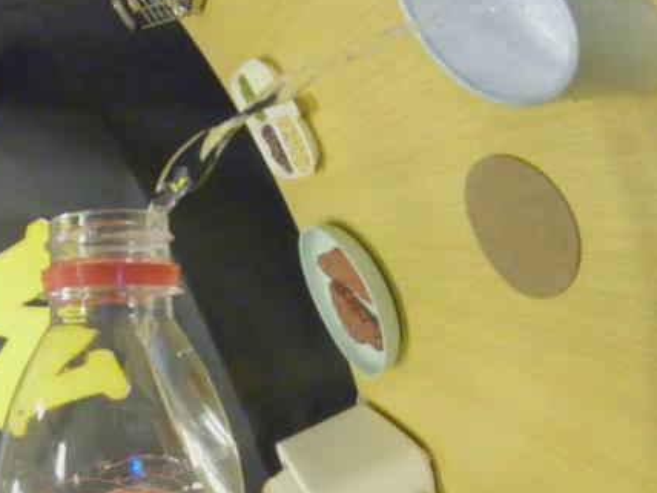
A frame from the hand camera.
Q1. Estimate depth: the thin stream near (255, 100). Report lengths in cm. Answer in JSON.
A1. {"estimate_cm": 57.1}

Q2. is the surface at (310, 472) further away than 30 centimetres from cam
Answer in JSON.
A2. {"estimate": true}

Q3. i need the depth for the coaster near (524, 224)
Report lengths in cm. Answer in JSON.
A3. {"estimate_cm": 28.7}

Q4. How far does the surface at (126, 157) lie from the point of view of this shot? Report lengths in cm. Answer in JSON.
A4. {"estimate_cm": 74.6}

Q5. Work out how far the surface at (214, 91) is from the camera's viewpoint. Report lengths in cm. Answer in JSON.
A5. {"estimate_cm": 77.8}

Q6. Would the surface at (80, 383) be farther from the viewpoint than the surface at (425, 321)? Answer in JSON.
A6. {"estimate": false}

